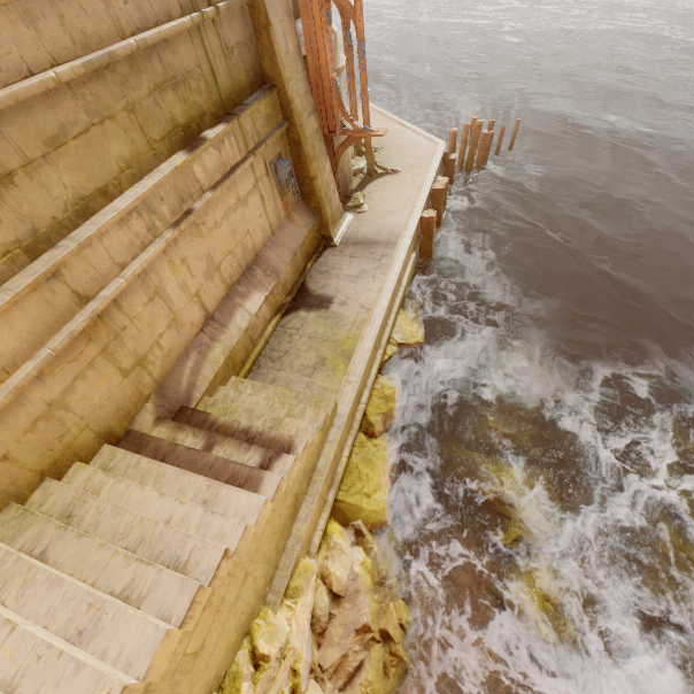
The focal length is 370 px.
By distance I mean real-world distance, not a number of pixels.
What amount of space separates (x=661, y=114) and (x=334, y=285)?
69.1 ft

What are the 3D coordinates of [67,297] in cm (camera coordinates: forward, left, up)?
(447, 339, 61)

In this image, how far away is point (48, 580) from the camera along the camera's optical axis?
139 inches

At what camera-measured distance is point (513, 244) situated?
1311 centimetres

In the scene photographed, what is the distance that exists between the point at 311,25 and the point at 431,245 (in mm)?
6201

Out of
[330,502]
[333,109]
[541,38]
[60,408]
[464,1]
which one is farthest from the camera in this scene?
[464,1]

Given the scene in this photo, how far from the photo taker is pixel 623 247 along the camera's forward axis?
1233cm

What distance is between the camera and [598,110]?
63.0 ft

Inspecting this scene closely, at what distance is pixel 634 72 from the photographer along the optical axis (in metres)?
21.9

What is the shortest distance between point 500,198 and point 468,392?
31.9 ft

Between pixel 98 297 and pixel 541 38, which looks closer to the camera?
pixel 98 297

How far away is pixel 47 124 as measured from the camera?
13.4ft

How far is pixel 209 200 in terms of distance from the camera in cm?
625

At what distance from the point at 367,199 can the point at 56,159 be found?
872 cm

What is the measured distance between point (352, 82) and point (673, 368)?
12.4 metres

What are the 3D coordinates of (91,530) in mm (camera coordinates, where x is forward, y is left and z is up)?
(4172, 2853, -2041)

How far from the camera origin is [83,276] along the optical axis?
4601 mm

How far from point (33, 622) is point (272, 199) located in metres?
7.75

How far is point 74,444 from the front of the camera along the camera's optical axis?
4.92 metres

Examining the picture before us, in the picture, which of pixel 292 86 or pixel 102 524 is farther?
pixel 292 86

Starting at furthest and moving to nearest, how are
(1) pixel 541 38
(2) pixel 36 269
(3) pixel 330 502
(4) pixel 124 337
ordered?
(1) pixel 541 38, (3) pixel 330 502, (4) pixel 124 337, (2) pixel 36 269

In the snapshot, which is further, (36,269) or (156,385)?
(156,385)

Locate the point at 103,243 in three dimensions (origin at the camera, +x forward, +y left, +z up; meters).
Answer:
(4.77, 3.16, 1.36)
